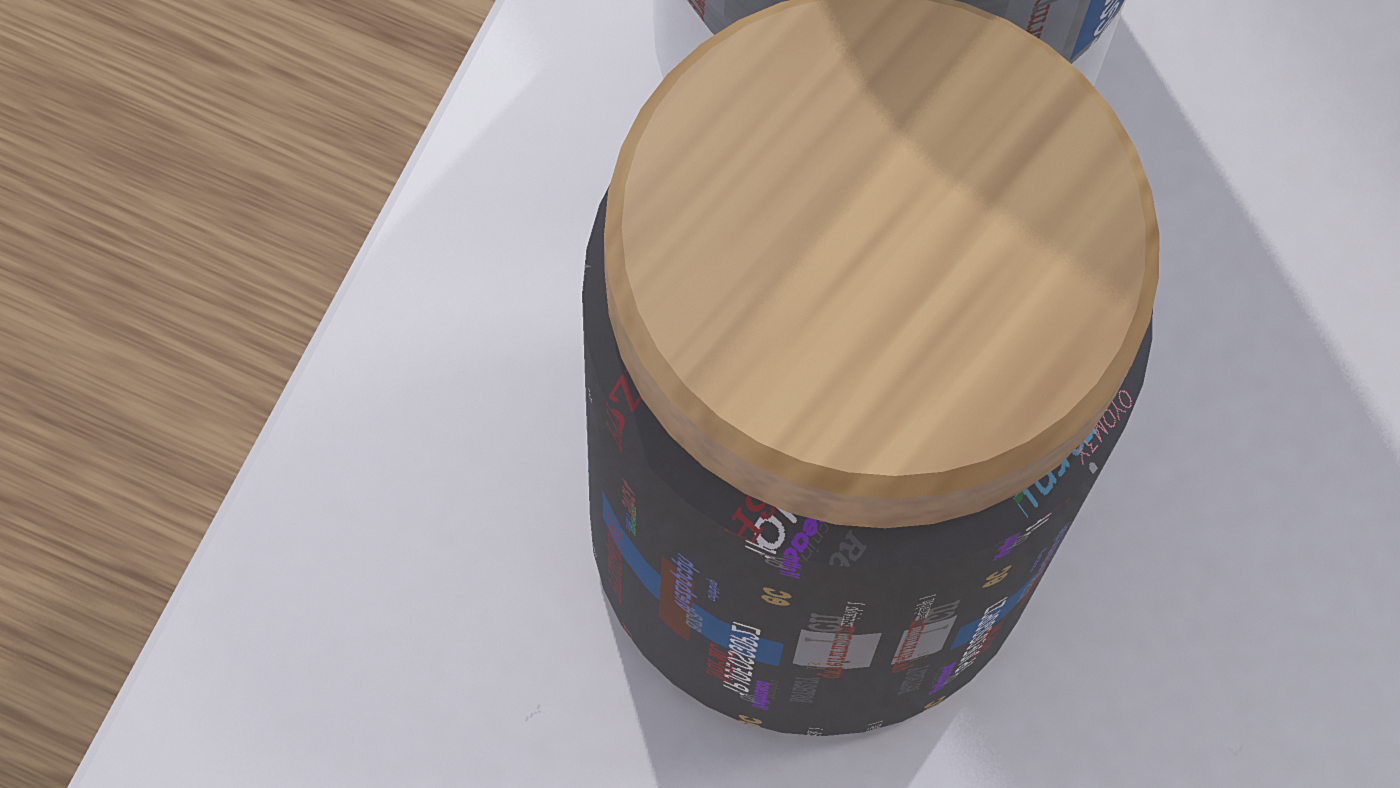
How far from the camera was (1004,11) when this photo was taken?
0.354 meters

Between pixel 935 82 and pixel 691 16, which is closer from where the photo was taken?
pixel 935 82

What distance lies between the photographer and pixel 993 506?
299 mm

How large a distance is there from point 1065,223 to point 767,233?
0.113 feet

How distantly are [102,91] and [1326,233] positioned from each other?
2.911ft

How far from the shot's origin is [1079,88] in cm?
30.0

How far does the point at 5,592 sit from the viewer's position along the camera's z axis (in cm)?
112.3

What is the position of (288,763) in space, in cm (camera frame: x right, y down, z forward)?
(-6.2, 5.6, 38.5)

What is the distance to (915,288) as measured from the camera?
29.0 centimetres

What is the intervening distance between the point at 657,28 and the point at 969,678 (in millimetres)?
119

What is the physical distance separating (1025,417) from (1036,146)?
34 mm

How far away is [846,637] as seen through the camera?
1.080 feet

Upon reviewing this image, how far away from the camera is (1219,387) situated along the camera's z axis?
41.0 centimetres

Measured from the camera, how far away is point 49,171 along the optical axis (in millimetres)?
1195

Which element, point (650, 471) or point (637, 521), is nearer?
point (650, 471)

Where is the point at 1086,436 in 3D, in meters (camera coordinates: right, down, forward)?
(0.045, 0.005, 0.298)

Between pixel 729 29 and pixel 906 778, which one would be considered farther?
pixel 906 778
